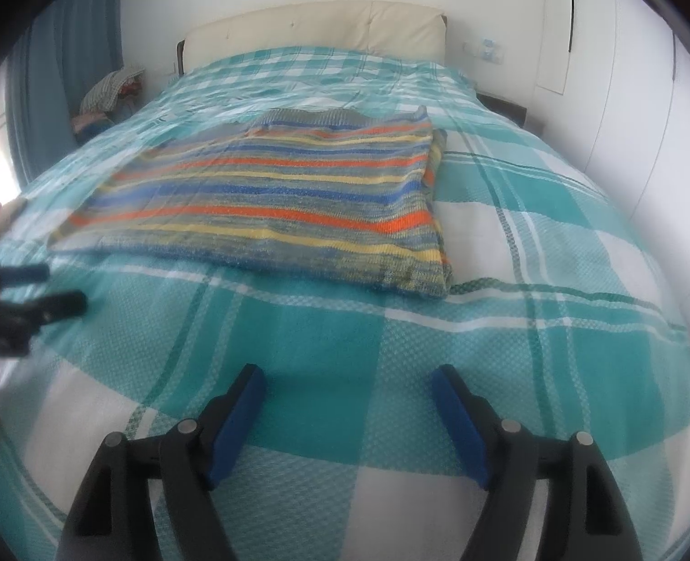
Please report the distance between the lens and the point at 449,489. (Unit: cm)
about 6.5 centimeters
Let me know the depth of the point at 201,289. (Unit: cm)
about 12.6 centimeters
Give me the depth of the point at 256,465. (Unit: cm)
about 7.4 centimeters
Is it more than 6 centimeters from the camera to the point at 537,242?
yes
